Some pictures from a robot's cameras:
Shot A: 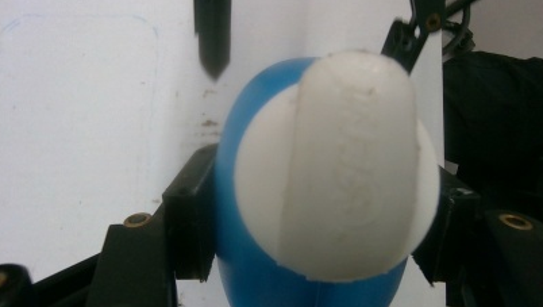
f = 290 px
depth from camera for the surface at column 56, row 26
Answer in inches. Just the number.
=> 12.7
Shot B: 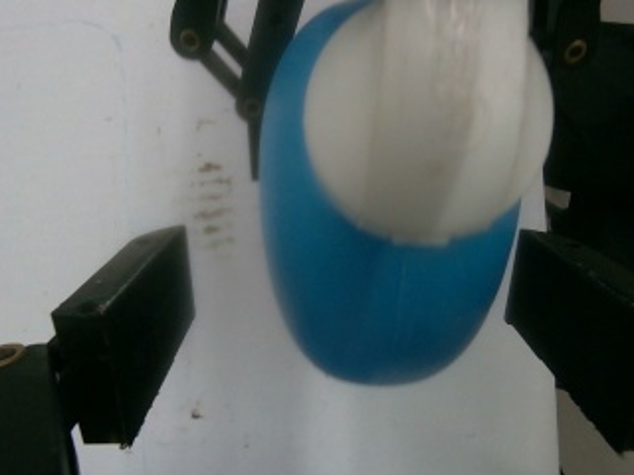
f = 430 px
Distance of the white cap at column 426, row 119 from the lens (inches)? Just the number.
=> 2.9
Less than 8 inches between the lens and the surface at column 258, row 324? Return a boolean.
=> False
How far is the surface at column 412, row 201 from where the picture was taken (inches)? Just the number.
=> 3.1
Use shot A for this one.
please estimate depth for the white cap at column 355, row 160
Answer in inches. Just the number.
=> 2.3
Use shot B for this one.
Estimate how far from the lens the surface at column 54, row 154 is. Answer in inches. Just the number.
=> 12.4
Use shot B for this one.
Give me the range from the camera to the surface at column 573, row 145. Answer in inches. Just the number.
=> 16.8
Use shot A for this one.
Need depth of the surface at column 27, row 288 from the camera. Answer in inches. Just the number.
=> 2.3
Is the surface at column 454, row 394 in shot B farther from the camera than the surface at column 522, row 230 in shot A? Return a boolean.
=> True
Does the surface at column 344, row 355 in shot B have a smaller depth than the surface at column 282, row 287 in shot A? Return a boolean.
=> False
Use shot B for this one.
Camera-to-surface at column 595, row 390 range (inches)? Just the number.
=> 3.1
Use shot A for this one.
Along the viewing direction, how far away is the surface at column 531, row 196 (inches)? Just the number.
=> 16.1
